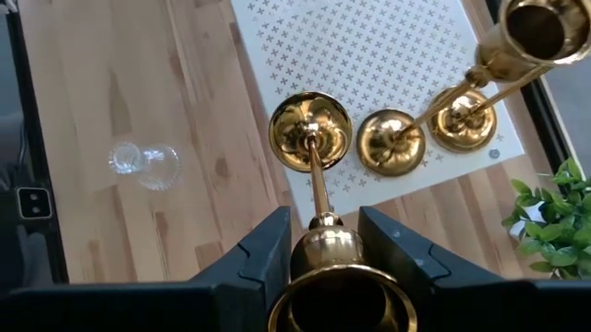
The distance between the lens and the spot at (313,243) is 8.3 cm.
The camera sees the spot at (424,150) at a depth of 28.4 cm.
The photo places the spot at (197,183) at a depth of 44.1 cm.
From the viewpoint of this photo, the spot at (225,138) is 45.0 cm away.
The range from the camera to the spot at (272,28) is 30.7 cm.
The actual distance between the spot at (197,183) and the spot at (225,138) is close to 7.8 cm.
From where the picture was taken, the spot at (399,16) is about 30.9 cm away.
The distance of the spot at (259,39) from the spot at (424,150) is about 19.8 cm.
